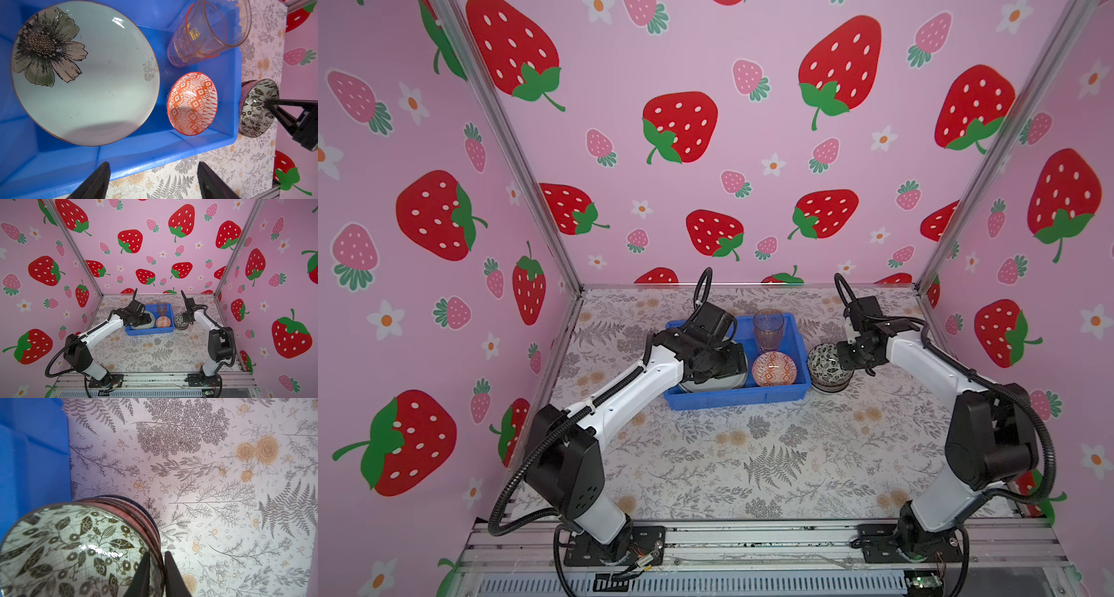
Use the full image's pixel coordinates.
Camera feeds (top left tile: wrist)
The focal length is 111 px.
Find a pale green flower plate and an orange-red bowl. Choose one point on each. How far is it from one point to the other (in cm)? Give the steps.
Pale green flower plate: pixel (86, 74), depth ~ 17.7 cm
Orange-red bowl: pixel (192, 103), depth ~ 26.9 cm
Offset across the image ~ 20.3 cm
Depth offset = 26.9 - 17.7 = 9.2 cm
Straight-line distance = sqrt(offset across the image**2 + depth offset**2) = sqrt(20.3**2 + 9.2**2) = 22.3 cm
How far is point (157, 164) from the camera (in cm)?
15.8
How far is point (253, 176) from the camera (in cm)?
42.5
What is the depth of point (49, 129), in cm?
15.3
